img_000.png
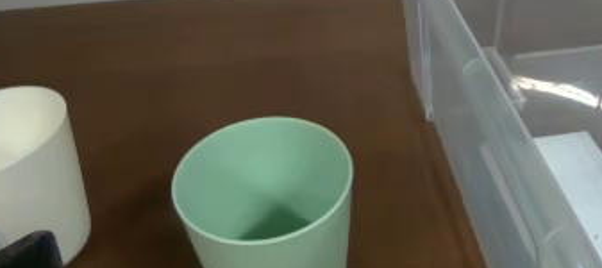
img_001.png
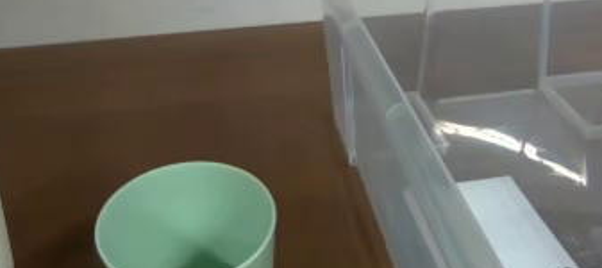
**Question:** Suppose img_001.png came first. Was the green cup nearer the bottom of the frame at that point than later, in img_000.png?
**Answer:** yes

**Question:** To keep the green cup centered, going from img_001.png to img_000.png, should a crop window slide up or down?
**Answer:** up

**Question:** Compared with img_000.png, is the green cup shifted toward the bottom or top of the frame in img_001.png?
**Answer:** bottom

